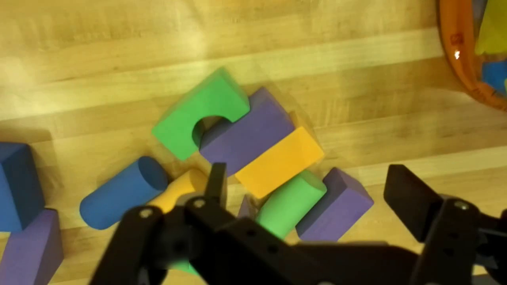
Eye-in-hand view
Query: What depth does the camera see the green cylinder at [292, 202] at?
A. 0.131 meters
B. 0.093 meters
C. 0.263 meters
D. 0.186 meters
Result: C.
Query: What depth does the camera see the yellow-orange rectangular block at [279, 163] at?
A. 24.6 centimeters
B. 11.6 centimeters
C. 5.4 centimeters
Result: A.
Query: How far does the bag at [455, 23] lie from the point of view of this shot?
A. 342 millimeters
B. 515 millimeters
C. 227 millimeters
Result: C.
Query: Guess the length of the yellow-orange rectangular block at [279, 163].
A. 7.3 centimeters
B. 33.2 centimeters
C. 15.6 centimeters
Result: A.
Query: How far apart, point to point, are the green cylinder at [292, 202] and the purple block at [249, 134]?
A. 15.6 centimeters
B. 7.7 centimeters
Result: B.
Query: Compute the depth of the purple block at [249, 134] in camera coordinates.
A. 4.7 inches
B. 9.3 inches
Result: B.
